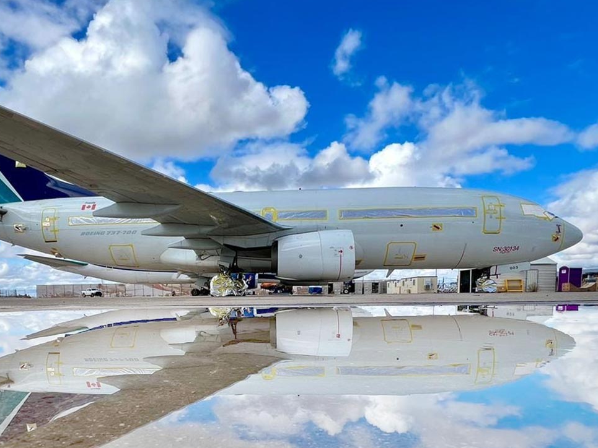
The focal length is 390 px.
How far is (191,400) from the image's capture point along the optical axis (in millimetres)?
1470

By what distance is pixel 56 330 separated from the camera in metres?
3.53

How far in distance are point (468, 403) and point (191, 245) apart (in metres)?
9.02

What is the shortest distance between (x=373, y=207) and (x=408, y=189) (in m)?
1.27

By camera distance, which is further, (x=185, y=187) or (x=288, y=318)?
(x=185, y=187)

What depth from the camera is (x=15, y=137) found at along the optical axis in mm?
5582

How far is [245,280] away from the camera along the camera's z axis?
11.4 metres

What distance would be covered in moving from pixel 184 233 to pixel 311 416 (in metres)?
8.29

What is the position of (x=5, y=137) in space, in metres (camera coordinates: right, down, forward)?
(-4.35, -1.29, 5.52)

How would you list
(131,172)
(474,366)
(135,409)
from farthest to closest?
(131,172) > (474,366) > (135,409)

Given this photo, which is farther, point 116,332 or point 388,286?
point 388,286

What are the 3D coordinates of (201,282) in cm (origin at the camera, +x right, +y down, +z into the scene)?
(-365, 219, 1431)

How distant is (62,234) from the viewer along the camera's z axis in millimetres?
11113

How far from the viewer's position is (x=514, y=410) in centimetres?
144

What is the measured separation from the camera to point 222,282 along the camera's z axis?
1008cm

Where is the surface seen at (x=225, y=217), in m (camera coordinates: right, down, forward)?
(-1.65, -0.14, 8.65)

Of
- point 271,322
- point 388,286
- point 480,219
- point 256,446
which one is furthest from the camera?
point 388,286

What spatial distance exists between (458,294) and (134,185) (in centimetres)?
1080

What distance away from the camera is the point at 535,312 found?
196 inches

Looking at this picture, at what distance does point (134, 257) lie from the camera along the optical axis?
11292 mm

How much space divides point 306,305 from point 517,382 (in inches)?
192

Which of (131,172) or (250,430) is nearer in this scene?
(250,430)

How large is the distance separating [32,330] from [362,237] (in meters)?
7.82
